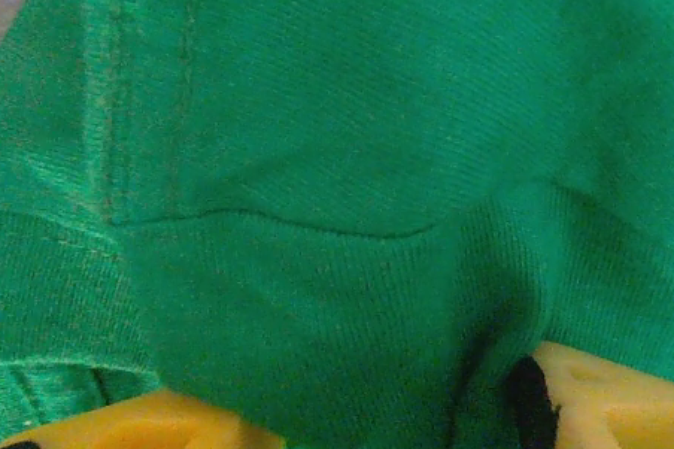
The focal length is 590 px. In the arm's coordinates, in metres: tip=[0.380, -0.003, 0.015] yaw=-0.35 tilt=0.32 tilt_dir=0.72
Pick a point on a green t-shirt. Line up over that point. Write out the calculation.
Green t-shirt: pixel (357, 106)
Spot straight below the gripper: (398, 373)
Gap right in the picture ≈ -0.006 m
Gap up in the picture ≈ 0.043 m
Picture right, in the arm's axes = (cos(yaw), sin(yaw)) = (cos(-0.35), sin(-0.35)) = (0.939, -0.343)
Picture up, in the arm's axes = (-sin(yaw), cos(yaw)) = (0.343, 0.939)
Move = gap right × picture right + gap up × picture up = -0.006 × (0.939, -0.343) + 0.043 × (0.343, 0.939) = (0.009, 0.042) m
Goal = tip + move = (0.380, -0.003) + (0.009, 0.042) = (0.389, 0.039) m
Distance to move = √(0.009² + 0.042²) = 0.043 m
Already lined up (within 0.02 m)? 0.043 ≥ 0.02, so no
